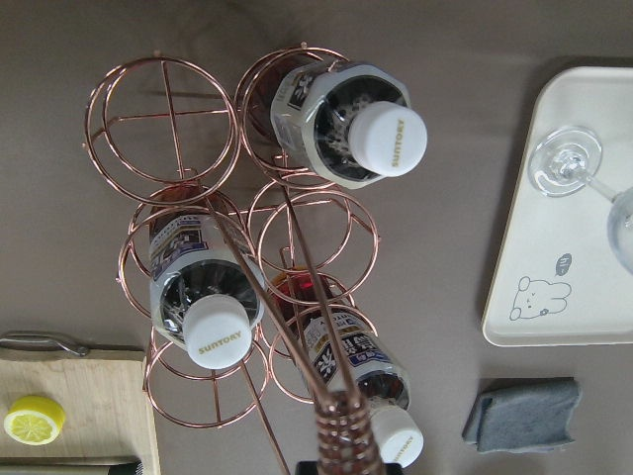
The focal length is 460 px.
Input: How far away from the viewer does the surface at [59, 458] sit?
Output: 56.9 centimeters
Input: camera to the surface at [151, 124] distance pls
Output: 39.3 centimeters
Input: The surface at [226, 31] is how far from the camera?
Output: 36.2 centimeters
